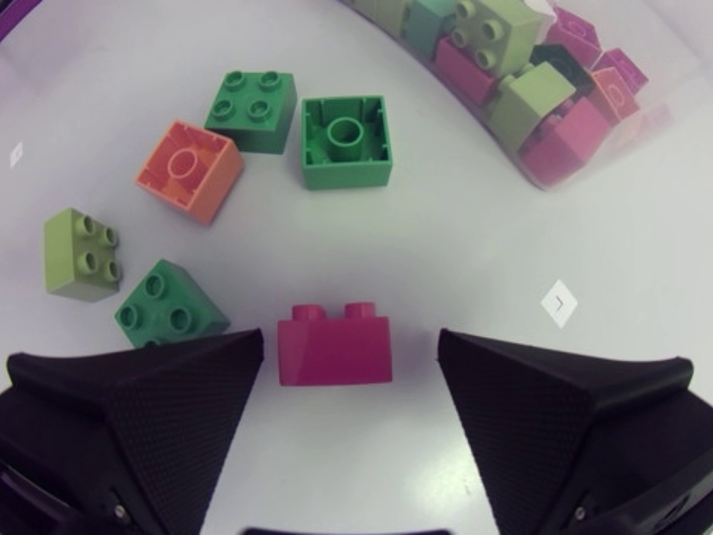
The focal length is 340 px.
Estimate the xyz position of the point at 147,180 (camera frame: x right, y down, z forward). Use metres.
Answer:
(-0.084, -0.034, 0.114)

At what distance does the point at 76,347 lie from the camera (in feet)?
0.38

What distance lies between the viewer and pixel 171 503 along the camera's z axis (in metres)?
0.05

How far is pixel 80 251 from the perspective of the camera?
10.0 centimetres

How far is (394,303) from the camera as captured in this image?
0.13 m

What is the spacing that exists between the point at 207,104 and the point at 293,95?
0.05 m

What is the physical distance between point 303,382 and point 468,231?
87 mm

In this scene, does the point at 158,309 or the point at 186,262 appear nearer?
the point at 158,309

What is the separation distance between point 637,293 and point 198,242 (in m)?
0.21

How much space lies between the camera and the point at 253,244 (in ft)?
0.42

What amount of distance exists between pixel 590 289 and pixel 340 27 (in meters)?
0.19

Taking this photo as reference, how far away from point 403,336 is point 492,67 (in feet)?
0.37

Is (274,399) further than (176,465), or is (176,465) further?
(274,399)

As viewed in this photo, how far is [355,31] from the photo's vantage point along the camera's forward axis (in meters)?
0.15

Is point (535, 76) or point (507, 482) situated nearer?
point (507, 482)

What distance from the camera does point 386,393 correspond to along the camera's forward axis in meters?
0.12

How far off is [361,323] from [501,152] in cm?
10.6

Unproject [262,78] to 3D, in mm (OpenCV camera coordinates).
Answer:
(-39, -78, 120)

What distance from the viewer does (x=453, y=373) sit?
0.330 feet

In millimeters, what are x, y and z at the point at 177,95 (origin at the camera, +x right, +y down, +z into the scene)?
(-95, -90, 144)

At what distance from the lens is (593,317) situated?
0.414ft

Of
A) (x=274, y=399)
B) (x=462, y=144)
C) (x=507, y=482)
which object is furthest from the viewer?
(x=462, y=144)

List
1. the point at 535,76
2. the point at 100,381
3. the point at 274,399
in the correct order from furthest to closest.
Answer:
the point at 274,399
the point at 535,76
the point at 100,381
